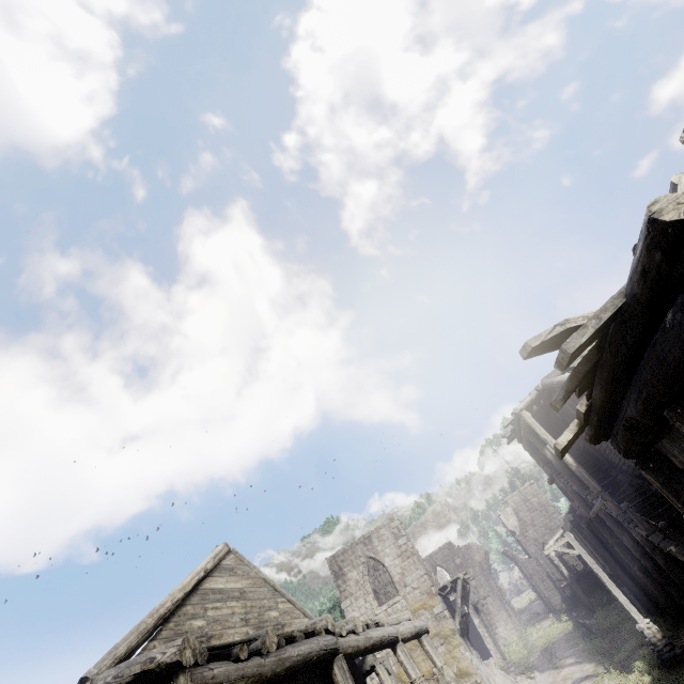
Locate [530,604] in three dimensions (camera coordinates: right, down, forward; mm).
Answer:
(26716, 37161, 48438)

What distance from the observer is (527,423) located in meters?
19.7

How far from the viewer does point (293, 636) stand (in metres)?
8.37

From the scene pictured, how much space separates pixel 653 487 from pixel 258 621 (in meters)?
17.6

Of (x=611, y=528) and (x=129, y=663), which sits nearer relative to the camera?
(x=129, y=663)

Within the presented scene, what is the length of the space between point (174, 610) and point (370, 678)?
59.7ft

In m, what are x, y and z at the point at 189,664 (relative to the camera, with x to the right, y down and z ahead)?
(-2.65, 5.61, 5.95)

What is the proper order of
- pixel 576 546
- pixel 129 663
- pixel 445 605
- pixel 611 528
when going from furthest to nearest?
pixel 445 605
pixel 611 528
pixel 576 546
pixel 129 663

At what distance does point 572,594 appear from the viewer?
3481 cm

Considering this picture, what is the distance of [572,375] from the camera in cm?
424

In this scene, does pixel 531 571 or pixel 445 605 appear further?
pixel 531 571

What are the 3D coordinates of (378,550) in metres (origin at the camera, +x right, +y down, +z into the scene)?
(2.61, 14.80, 24.22)

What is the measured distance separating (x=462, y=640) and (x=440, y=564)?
977 inches

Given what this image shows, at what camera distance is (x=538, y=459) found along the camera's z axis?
72.4ft

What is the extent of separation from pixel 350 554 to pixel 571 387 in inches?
1002

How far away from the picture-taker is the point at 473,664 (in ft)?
63.5

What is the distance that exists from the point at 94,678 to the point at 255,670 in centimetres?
318

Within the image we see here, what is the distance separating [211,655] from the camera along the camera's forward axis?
6.97 m

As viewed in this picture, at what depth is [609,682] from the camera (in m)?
14.2

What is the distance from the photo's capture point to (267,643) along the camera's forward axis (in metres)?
7.47

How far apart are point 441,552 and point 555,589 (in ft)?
39.9

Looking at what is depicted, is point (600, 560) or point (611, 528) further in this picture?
point (600, 560)

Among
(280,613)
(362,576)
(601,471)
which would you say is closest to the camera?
(280,613)
